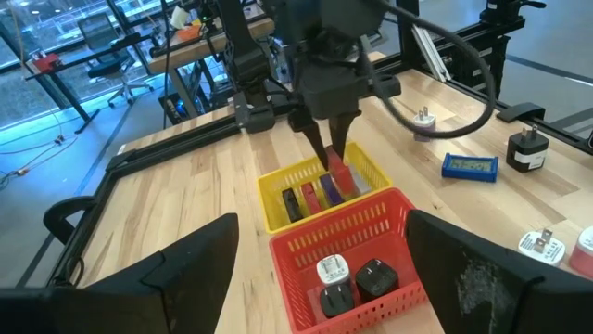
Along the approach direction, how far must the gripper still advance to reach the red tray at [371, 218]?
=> 20.3 cm
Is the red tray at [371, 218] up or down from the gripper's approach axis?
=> down
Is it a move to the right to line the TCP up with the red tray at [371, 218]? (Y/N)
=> Y
